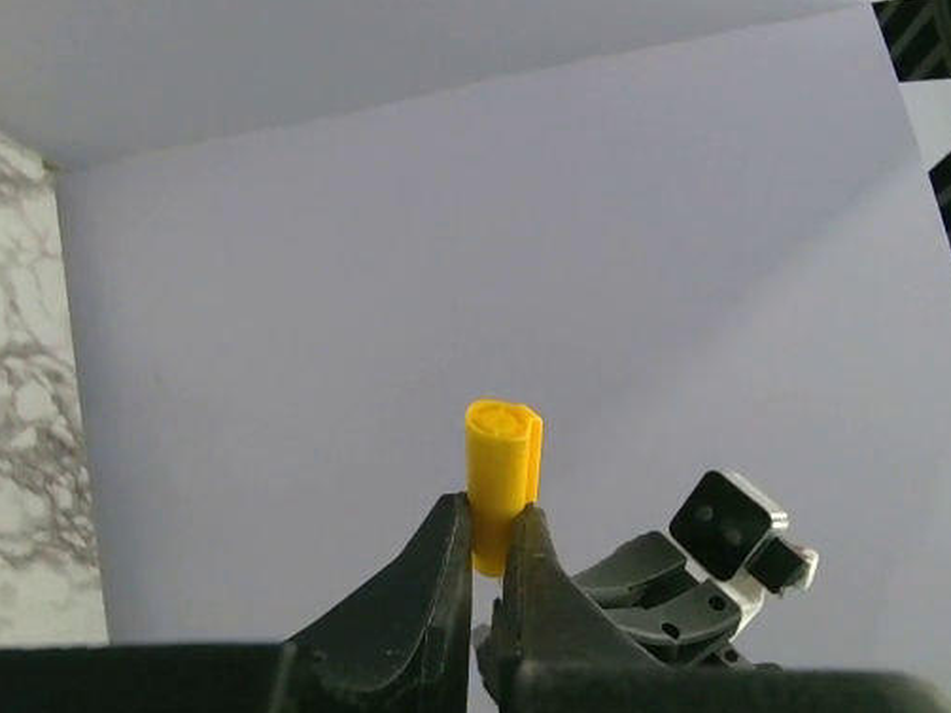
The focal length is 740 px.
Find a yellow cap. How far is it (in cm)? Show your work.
Location: (503, 432)
Edge pixels: (467, 488), (537, 488)
Apparent size = 537 − 467 = 70 px
Physical size ≈ 1.3 cm
Distance from the camera = focal length × physical size ÷ apparent size = 740 × 1.3 ÷ 70 = 13.7 cm
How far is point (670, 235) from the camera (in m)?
0.794
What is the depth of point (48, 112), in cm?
74.0
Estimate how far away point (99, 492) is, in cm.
79.0
